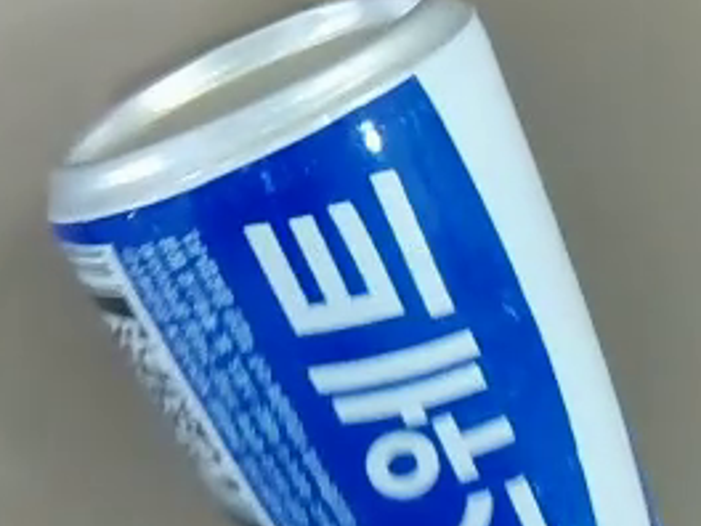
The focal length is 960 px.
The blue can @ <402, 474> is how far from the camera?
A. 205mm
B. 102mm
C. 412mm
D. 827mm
B. 102mm
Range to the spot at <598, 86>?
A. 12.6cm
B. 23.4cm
A. 12.6cm
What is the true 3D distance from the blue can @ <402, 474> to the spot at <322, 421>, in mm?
11mm.
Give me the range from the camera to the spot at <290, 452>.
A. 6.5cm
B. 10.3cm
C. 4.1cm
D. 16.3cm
B. 10.3cm
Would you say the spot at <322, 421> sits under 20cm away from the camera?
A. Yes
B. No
A. Yes
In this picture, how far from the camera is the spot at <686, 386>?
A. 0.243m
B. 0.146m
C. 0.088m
B. 0.146m
